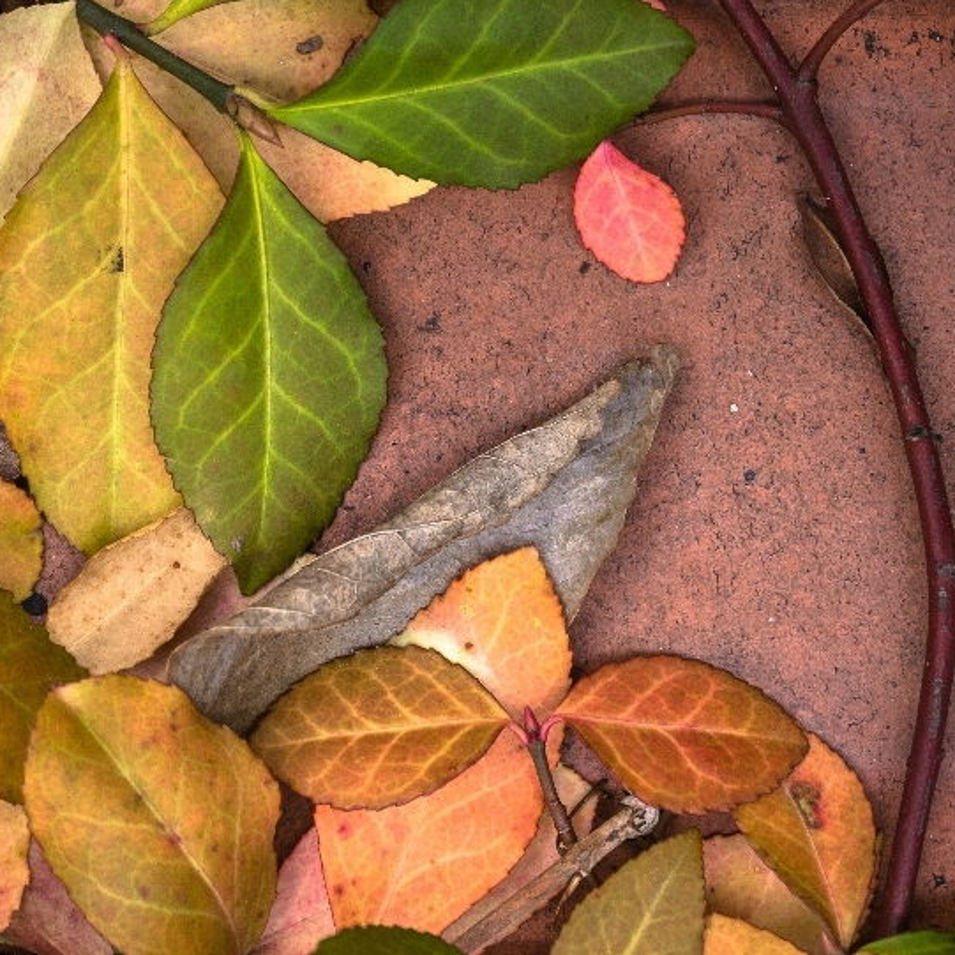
Quick one: depth of the green leaf at (267, 378)? Use cm. Round it. Format: JSON

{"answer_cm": 18}

Guess how far the leaf with reddish edge at (684, 733) is from the lens. Use cm. Round it. Format: JSON

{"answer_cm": 19}

the depth at the dry leaf fragment at (440, 544)? Use cm. Round it. Format: JSON

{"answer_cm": 19}

please estimate depth for point (862, 668)
Use cm. Round it. Format: JSON

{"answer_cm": 20}

